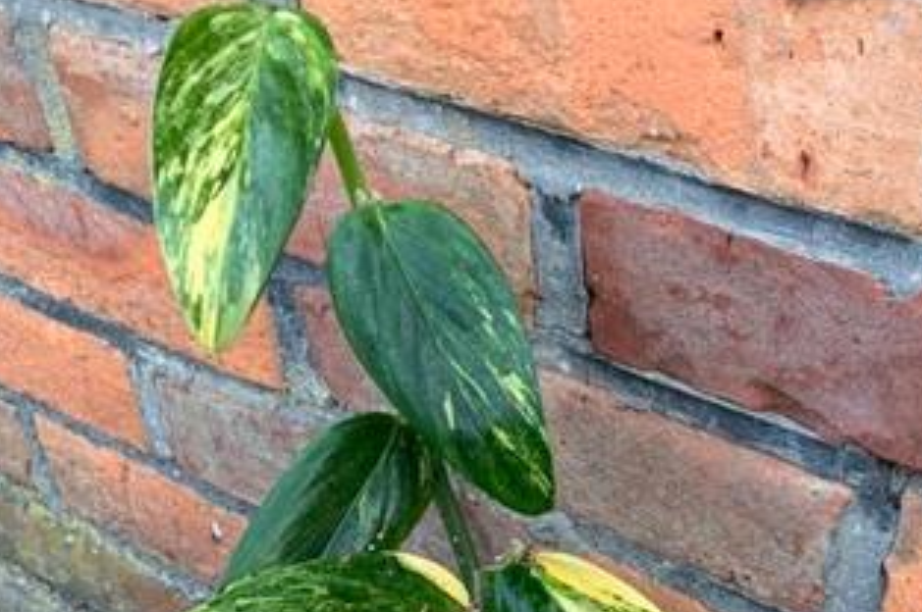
Of the point at column 740, row 148 and the red brick at column 693, row 495, which one is farther from the camera?
=> red brick at column 693, row 495
The point at column 864, row 125 or the point at column 534, row 216, which one's closer?
=> point at column 864, row 125
How much distance separates the camera from the point at column 891, row 566? Measure in cm. Roughly is fine. Just the number.
=> 92
